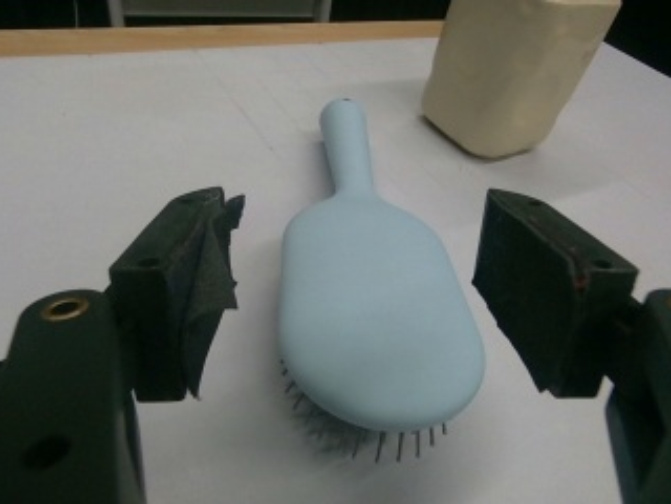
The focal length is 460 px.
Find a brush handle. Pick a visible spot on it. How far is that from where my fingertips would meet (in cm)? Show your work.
Where the fingertips would meet: pixel (351, 232), depth ≈ 10.8 cm
Brush handle: pixel (342, 120), depth ≈ 27.5 cm
Ahead = object depth - fingertip depth = 27.5 - 10.8 = 16.7 cm
Right of the fingertips ≈ 0.2 cm
Down from the fingertips ≈ -7.5 cm
Distance = √(ahead² + right² + down²) = √(16.7² + 0.2² + (-7.5)²) = 18.3 cm
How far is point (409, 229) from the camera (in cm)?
19.7
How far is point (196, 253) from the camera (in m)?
0.090
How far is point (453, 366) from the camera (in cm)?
14.7
